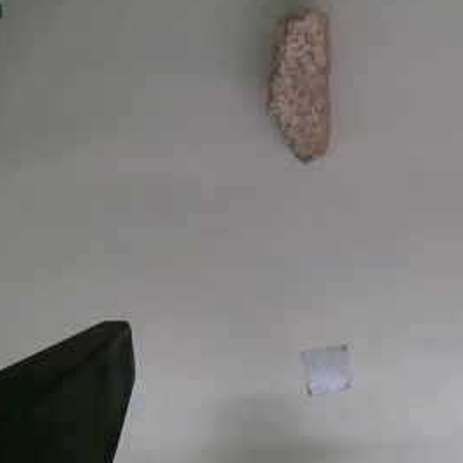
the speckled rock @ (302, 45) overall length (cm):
7
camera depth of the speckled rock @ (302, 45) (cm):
29
